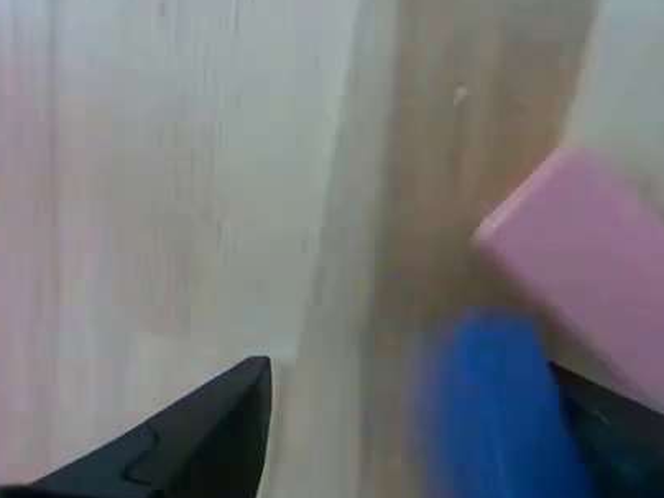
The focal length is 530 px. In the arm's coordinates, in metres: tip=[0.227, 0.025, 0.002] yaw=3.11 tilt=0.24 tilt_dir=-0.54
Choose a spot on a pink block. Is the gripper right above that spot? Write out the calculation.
Pink block: pixel (587, 247)
Spot straight below the gripper: (407, 363)
Error right in the picture ~ 0.034 m
Error up in the picture ~ 0.029 m
Picture right, in the arm's axes = (cos(yaw), sin(yaw)) = (cos(3.11), sin(3.11)) = (-1.000, 0.032)
Picture up, in the arm's axes = (-sin(yaw), cos(yaw)) = (-0.032, -1.000)
Move = error right * picture right + error up * picture up = 0.034 * (-1.000, 0.032) + 0.029 * (-0.032, -1.000) = (-0.035, -0.028) m
New position = tip + move = (0.227, 0.025) + (-0.035, -0.028) = (0.192, -0.003) m
Length of the move = sqrt((-0.035)**2 + (-0.028)**2) = 0.045 m
Lined up (within 0.02 m)? 0.045 >= 0.02, so no
